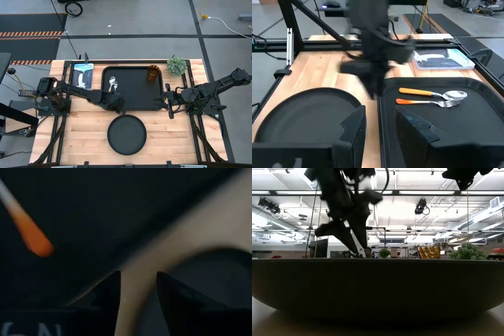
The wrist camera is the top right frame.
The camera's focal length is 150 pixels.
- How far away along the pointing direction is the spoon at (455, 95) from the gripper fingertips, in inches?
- approximately 12.8 in
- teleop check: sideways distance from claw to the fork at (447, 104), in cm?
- right by 22.5 cm
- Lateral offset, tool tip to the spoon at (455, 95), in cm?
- right by 25.7 cm
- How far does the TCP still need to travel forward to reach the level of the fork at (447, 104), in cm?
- approximately 30.3 cm
